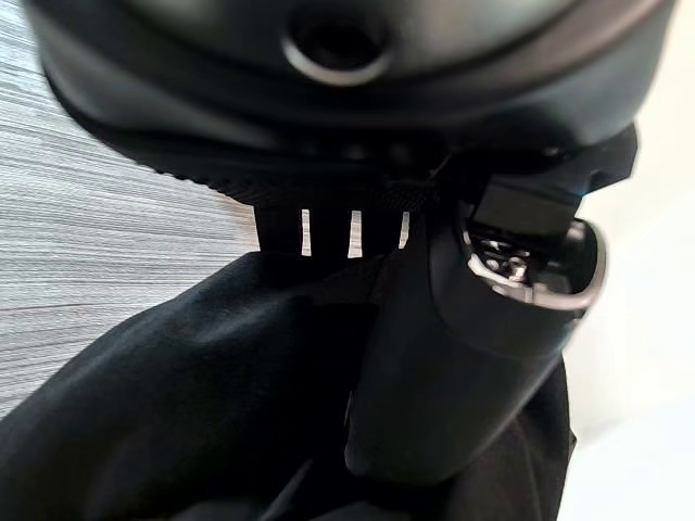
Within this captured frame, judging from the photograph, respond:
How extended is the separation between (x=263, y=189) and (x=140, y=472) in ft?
0.268

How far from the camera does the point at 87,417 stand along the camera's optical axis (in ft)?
0.303

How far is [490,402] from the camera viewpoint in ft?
0.255

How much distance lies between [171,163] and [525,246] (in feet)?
0.253

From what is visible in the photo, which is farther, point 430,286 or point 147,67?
point 430,286

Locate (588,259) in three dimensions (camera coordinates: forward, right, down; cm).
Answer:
(7.2, 4.9, -0.3)

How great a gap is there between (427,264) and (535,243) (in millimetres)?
25

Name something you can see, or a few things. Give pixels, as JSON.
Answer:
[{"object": "black cloth", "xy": [174, 413]}]

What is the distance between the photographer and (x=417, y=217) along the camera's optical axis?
0.078 meters

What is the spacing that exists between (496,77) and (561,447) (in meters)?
0.119

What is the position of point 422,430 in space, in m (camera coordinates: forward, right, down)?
(0.083, 0.015, 0.040)

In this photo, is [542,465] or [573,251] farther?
[542,465]

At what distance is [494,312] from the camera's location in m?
0.067

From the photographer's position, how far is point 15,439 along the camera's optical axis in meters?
0.090

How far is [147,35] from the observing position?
1.89 inches

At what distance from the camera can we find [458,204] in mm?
73

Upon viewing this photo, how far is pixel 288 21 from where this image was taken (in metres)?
0.047

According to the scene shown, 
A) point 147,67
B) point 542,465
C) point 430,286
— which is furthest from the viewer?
point 542,465
